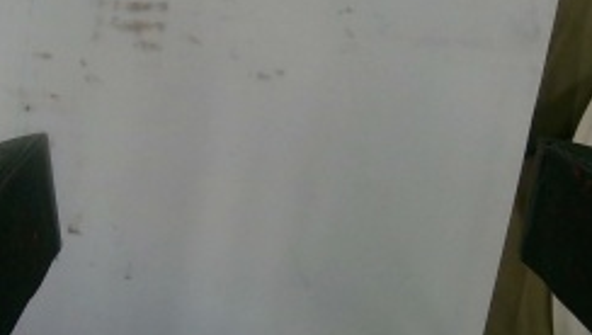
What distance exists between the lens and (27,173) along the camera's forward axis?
0.262 ft

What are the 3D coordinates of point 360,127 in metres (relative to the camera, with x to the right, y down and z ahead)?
(0.037, -0.024, 0.317)

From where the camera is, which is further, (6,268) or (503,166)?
(503,166)

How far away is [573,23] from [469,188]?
0.197m

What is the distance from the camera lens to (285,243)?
0.323 m

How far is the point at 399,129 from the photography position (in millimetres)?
321

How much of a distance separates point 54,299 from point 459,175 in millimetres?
254

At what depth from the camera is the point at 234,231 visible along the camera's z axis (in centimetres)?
31.8

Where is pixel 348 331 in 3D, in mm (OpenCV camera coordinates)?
(30, 100, 339)

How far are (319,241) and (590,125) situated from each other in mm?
242

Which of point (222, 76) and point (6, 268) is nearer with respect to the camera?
point (6, 268)

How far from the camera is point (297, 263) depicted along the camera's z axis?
327 millimetres

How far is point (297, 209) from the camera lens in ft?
1.053

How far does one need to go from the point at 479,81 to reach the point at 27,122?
0.266 m

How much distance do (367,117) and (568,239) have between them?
231 millimetres

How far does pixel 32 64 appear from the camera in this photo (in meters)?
0.282

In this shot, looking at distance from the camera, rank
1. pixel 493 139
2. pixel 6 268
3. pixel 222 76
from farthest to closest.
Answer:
pixel 493 139, pixel 222 76, pixel 6 268

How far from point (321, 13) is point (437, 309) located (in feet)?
0.638

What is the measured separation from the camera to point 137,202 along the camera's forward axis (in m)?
0.306

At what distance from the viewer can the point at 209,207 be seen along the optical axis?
1.027 feet

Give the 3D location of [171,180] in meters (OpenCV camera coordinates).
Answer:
(-0.074, 0.008, 0.307)

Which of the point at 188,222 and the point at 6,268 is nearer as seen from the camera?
the point at 6,268

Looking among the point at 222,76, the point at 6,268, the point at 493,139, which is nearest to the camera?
the point at 6,268
